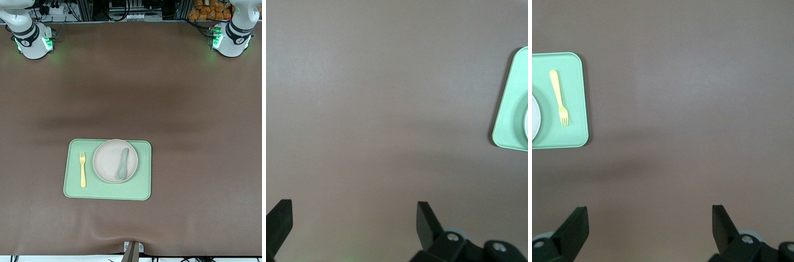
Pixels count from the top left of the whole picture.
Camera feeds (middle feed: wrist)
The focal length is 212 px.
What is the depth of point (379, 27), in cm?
53.2
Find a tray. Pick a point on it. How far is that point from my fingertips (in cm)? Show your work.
Where the fingertips would meet: pixel (354, 213), depth ≈ 16.4 cm
Tray: pixel (511, 109), depth ≈ 56.6 cm
Ahead = object depth - fingertip depth = 56.6 - 16.4 = 40.2 cm
Right of the fingertips ≈ 39.7 cm
Down from the fingertips ≈ -12.7 cm
Distance = √(ahead² + right² + down²) = √(40.2² + 39.7² + (-12.7)²) = 57.9 cm
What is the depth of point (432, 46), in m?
0.541
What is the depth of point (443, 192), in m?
0.611
